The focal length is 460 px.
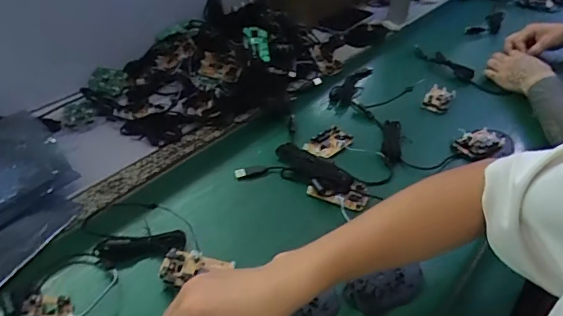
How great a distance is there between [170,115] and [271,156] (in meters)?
0.19

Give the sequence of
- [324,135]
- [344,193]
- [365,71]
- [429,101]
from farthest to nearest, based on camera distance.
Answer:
1. [365,71]
2. [429,101]
3. [324,135]
4. [344,193]

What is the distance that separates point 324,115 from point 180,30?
17.00 inches

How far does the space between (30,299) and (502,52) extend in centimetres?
97.7

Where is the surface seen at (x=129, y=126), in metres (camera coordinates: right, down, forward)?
(-0.255, -0.052, 0.774)

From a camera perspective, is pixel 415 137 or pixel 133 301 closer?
pixel 133 301

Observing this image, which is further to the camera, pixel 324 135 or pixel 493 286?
pixel 324 135

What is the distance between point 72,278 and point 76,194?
0.493ft

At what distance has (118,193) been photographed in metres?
0.65

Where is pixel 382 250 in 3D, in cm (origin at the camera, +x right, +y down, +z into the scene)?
(9.6, 8.8, 44.2)

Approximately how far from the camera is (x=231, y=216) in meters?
0.63

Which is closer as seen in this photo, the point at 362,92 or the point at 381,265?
the point at 381,265

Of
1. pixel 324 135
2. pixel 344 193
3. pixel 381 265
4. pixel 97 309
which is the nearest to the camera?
pixel 381 265

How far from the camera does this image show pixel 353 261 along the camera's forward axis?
1.424ft

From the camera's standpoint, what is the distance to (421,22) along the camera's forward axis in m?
1.20

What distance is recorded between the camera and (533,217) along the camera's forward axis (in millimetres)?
392

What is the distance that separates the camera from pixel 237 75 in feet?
2.86

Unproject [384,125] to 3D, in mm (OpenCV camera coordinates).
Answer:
(176, -56, 794)

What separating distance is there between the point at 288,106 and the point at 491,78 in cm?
42.6

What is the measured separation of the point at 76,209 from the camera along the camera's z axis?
614mm

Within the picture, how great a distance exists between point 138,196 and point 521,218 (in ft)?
1.56

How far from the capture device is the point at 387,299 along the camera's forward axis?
1.690 ft

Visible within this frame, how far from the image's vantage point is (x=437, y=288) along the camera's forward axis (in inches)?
20.98
